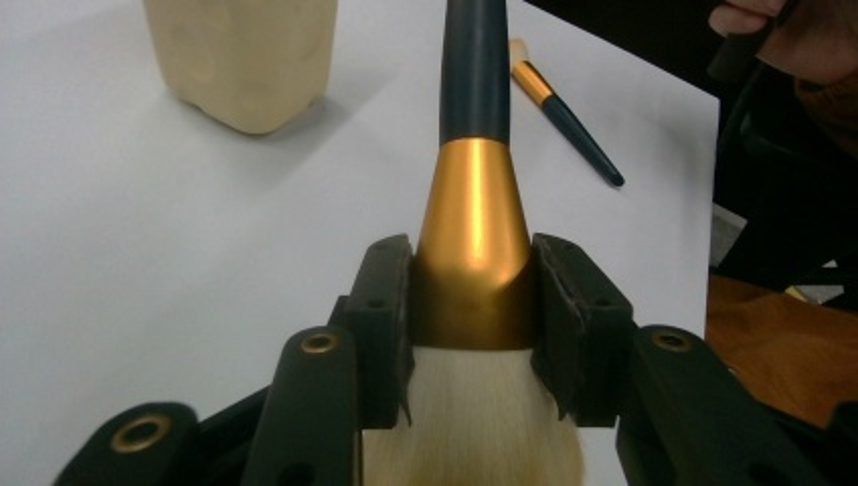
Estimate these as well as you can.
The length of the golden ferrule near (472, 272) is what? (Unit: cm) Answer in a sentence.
The object referred to as the golden ferrule near (472, 272) is roughly 4.1 centimetres long.
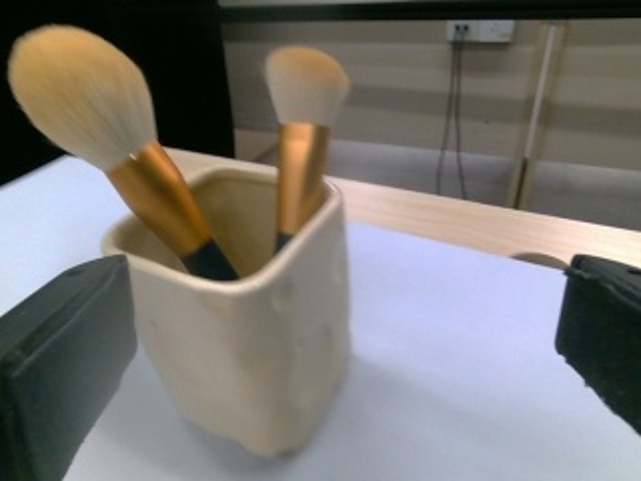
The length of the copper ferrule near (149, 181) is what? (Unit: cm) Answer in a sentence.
The object referred to as the copper ferrule near (149, 181) is roughly 4.5 centimetres long.
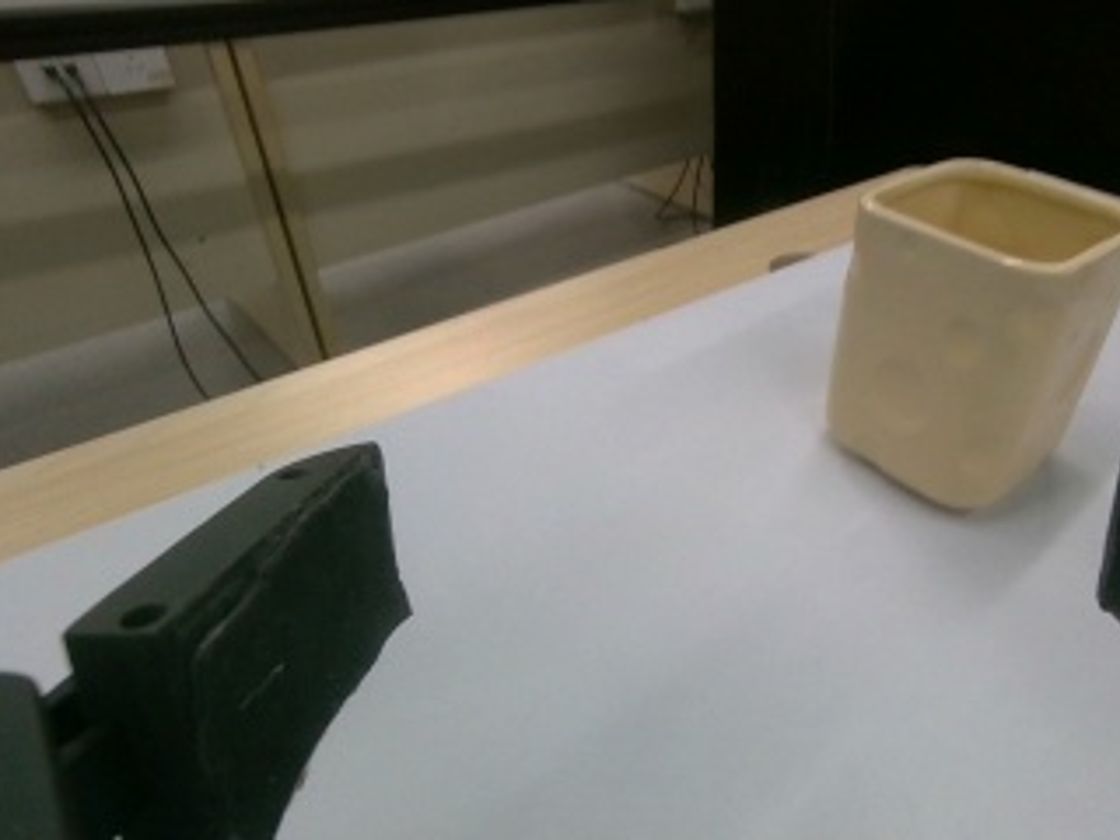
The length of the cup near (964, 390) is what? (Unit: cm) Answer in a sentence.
The object referred to as the cup near (964, 390) is roughly 13.0 centimetres long.
